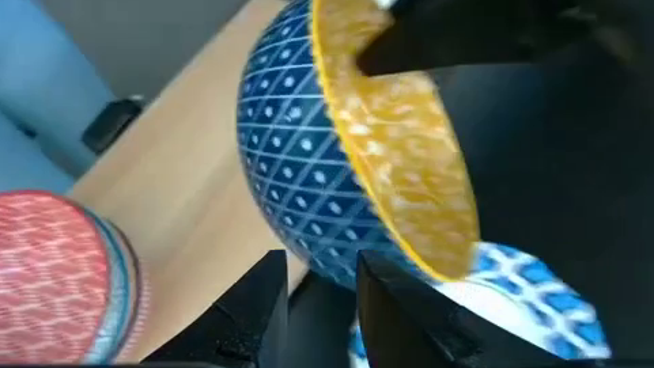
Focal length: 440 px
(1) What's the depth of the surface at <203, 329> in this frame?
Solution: ~6.5 centimetres
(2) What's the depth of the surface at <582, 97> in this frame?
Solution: ~45.3 centimetres
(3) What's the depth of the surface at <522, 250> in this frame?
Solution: ~39.3 centimetres
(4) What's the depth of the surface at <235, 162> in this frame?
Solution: ~36.5 centimetres
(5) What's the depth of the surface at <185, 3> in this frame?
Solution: ~148.6 centimetres
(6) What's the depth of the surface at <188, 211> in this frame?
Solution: ~34.7 centimetres
